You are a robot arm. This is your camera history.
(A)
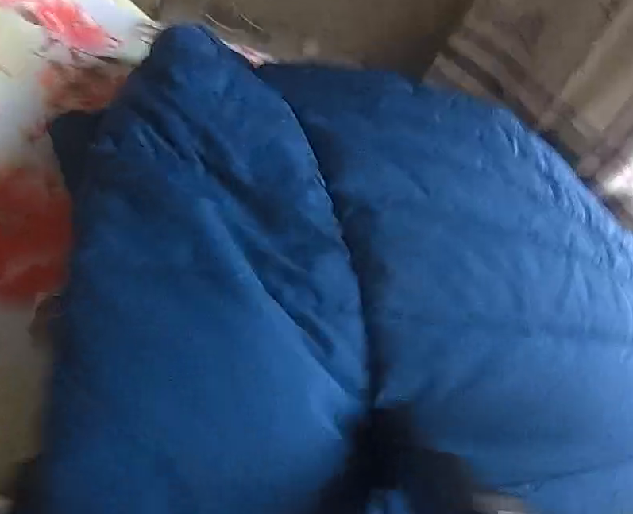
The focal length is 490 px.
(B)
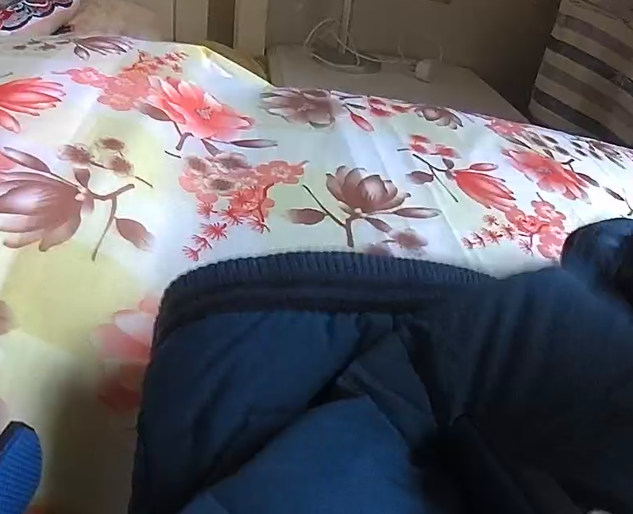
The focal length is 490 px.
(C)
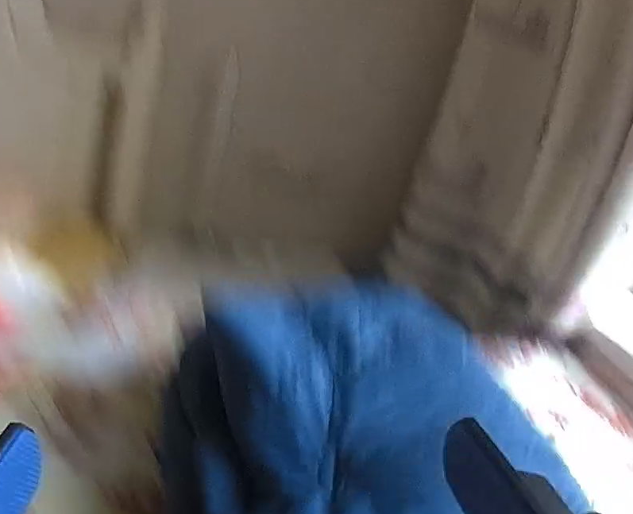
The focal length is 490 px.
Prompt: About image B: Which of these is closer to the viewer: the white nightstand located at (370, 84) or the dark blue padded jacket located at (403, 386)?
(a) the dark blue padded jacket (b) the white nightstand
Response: a

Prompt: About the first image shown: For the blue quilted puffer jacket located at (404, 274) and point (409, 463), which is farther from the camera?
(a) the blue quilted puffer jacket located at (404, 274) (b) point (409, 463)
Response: a

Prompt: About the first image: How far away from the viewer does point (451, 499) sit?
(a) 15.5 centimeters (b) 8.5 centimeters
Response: b

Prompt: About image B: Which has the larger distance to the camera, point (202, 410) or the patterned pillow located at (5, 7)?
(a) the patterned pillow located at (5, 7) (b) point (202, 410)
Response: a

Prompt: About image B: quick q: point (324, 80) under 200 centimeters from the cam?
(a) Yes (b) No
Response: a

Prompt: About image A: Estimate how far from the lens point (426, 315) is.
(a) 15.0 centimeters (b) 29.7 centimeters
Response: a

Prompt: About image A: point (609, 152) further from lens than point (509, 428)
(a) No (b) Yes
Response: b

